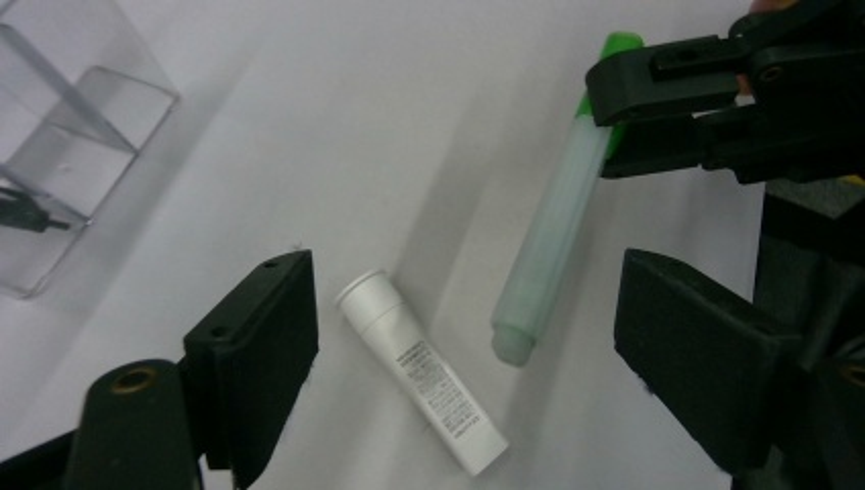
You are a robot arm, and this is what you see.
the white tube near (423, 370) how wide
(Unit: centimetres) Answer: About 1.9 centimeters
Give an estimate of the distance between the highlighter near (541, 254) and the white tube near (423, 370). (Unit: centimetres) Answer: About 7.6 centimeters
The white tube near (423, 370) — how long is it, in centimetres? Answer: About 8.7 centimeters
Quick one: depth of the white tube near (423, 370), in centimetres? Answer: About 17.5 centimeters
